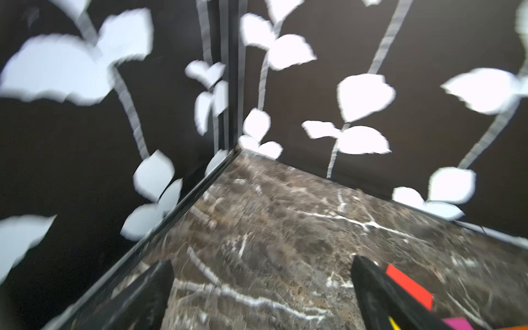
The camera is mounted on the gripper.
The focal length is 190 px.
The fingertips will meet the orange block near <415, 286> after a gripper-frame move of 24.0cm to the right, 20.3cm down and 10.8cm forward.
